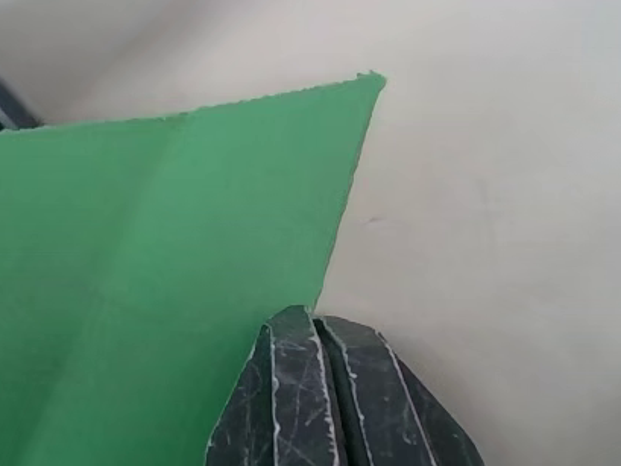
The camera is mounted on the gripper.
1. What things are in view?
A green piece of material, a pale surface, black gripper tips and part of a dark object at the left edge.
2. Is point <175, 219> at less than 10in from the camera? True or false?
True
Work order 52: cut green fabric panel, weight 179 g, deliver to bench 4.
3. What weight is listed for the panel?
179 g
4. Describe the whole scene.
A flat green piece of material with slightly frayed edges lies on a pale, off-white surface. The scuffed black tips of a gripper reach in from the bottom, close to the green piece's right edge. A small dark object is partly visible at the left edge.
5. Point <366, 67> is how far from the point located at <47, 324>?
3.5in
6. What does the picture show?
It shows a black gripper over the edge of a flat green piece of material on a pale surface.
